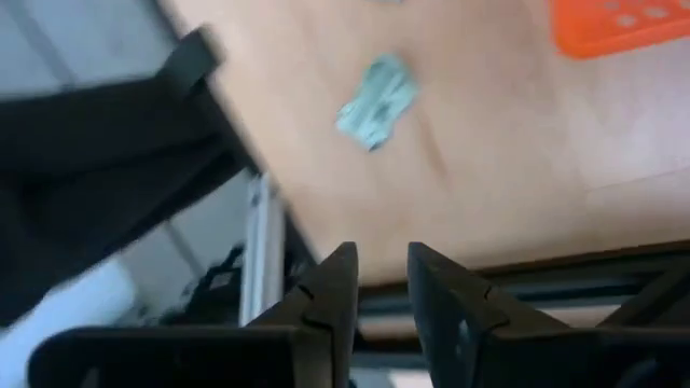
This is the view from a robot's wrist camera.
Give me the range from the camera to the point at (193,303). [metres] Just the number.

0.439

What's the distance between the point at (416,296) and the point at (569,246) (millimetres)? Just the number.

148

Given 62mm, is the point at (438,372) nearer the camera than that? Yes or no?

No

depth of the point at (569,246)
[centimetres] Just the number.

19.7

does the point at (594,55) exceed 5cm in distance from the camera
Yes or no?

Yes

